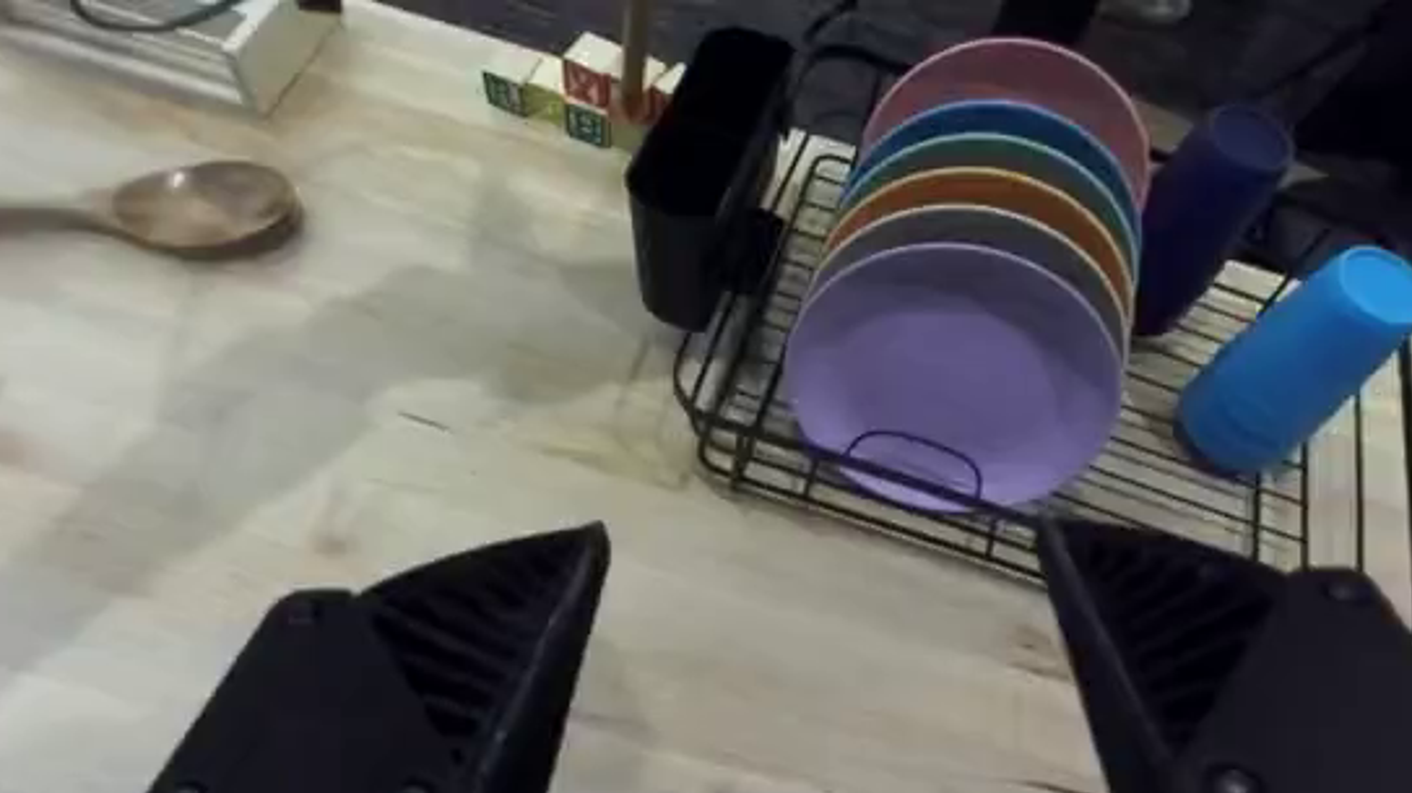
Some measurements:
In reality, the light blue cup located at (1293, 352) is 6.8 centimeters wide.
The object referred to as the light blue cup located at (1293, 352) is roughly 15.8 centimeters long.
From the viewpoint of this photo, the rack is 55.1 centimeters away.
